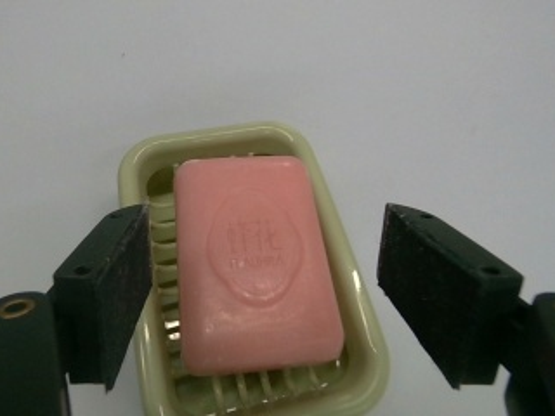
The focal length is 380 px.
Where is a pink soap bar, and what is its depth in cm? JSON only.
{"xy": [259, 316], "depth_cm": 11.7}
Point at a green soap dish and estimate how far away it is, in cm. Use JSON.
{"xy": [337, 387], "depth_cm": 12.6}
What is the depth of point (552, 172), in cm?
20.1
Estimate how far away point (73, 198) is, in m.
0.18
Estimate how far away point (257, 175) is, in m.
0.14
